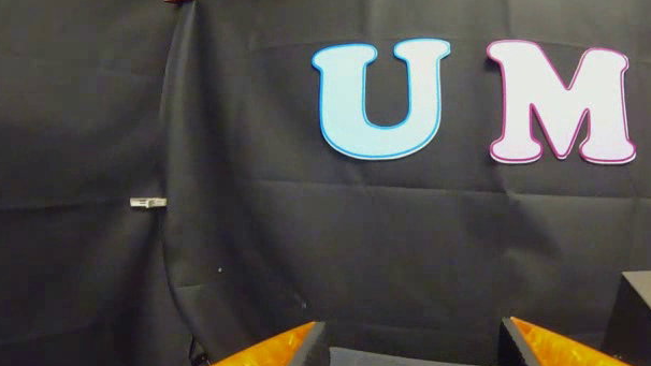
Along the viewing direction, how far away is point (396,17)?
29.9 inches
Can you see whether point (644,324) or point (537,245) is farther from the camera?
point (537,245)
Point (323,94) from point (644,324), distance?
31.4 inches
Less than 70 inches from the camera: is that where point (206,206) is? Write 1 for yes and 0 for no.
1
How far from the camera would you say point (546,327) is?
24.6 inches
Give me the direct distance from point (492,55) to point (206,206).
33.9 inches
I'd like the distance from the camera to point (492,55).
26.6 inches
Could you work out the distance between point (396,17) and point (537,245)?
27.5 inches
